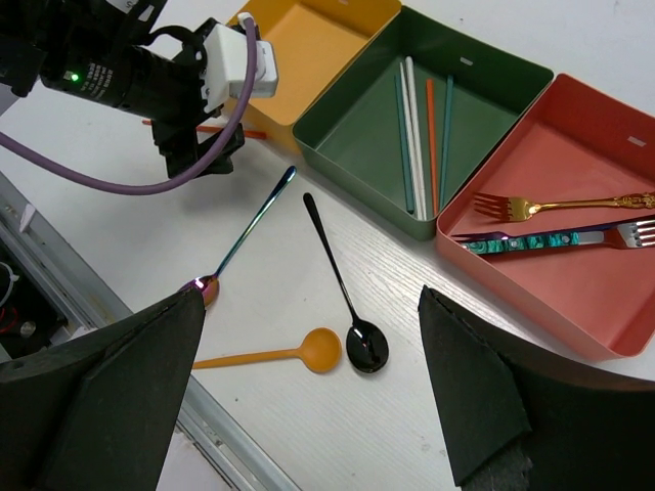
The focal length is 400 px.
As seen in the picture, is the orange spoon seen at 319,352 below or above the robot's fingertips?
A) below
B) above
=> A)
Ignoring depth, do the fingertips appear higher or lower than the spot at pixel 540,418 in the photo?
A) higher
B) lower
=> A)
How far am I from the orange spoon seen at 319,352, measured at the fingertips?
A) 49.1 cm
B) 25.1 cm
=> B)
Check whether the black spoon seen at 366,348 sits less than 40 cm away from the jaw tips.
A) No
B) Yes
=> B)
